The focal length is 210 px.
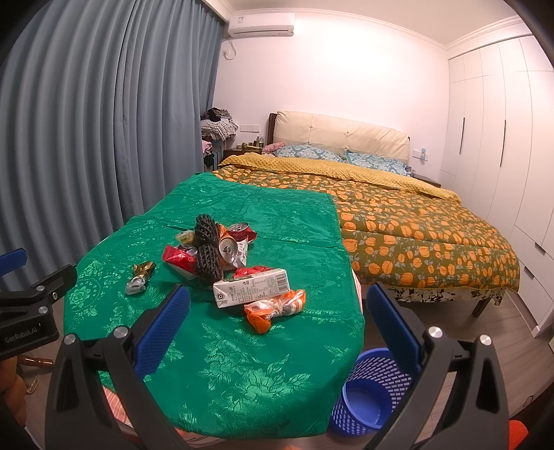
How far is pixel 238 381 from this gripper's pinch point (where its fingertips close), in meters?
0.188

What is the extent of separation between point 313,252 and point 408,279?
383 mm

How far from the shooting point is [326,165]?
154.8cm

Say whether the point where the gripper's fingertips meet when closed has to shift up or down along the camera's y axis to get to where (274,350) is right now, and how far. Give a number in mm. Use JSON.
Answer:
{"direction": "down", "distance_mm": 137}

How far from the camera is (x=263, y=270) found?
0.392 m

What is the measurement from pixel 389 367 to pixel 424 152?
8.945ft

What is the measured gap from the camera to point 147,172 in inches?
60.17

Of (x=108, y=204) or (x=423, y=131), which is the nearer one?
(x=108, y=204)

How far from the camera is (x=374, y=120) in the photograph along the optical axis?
2156mm

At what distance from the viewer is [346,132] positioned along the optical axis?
2.164 m

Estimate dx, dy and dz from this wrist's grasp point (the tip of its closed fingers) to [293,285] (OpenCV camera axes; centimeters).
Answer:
(3.0, 7.3, 27.7)

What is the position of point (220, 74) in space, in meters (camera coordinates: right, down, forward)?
(-0.771, -2.096, 2.260)

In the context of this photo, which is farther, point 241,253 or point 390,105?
point 390,105

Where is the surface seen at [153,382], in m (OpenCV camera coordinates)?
(-0.159, 0.198, 0.186)

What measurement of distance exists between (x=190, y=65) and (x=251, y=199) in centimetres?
181.2

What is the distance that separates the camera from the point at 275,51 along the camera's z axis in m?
2.009

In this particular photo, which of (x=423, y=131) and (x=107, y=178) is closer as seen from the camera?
(x=107, y=178)

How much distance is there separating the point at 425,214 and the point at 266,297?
0.942 metres

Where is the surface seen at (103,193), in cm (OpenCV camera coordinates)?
(-117.9, -23.9, 107.3)

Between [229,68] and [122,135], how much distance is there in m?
1.892

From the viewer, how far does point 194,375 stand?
0.214m

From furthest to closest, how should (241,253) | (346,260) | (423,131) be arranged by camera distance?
(423,131) > (346,260) > (241,253)

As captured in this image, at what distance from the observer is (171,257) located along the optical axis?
0.337m

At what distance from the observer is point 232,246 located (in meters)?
0.415

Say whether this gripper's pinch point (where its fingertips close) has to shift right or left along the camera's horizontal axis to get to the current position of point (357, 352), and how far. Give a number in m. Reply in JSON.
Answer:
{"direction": "right", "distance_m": 0.123}

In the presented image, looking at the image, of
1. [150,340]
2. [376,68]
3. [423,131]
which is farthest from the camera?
[423,131]

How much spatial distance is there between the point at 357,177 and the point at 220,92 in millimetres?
2248
